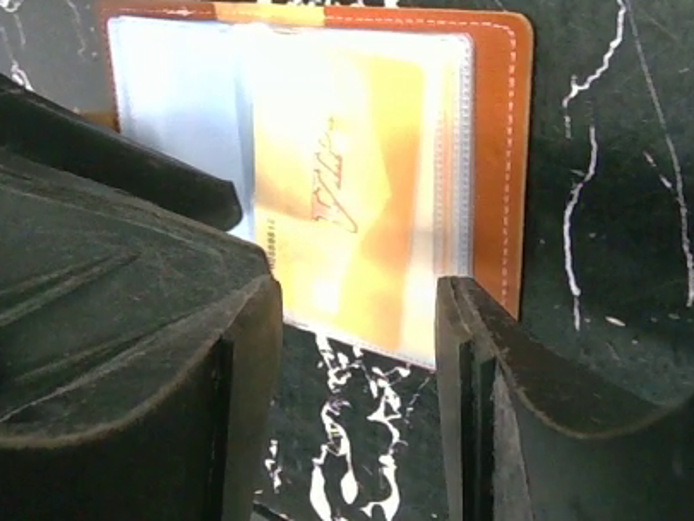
1. depth of the surface at (358, 71)
7.1 inches
2. What's the depth of the surface at (388, 283) in this frame?
8.0 inches
3. How much is the distance from the surface at (590, 377) to the surface at (81, 95)?
9.3 inches
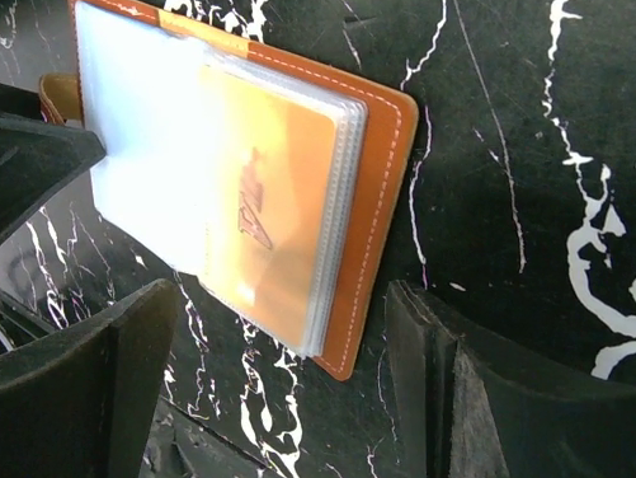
4. depth of the surface at (373, 122)
5.2 inches
5. What's the depth of the surface at (161, 84) in this frame?
6.8 inches
6. How much is the distance from the surface at (362, 362) to the surface at (373, 122)?
3.4 inches
